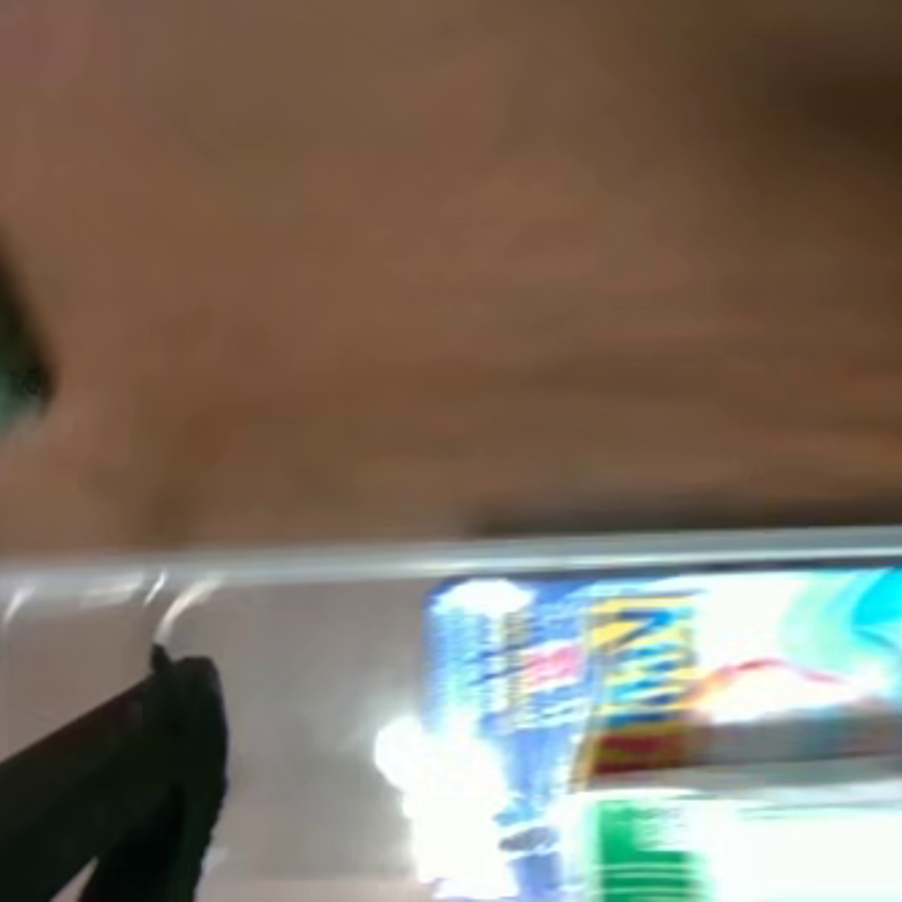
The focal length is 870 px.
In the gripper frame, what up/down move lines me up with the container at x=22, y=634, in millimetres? Down by 141 millimetres.
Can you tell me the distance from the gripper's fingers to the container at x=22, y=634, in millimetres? 320 millimetres.
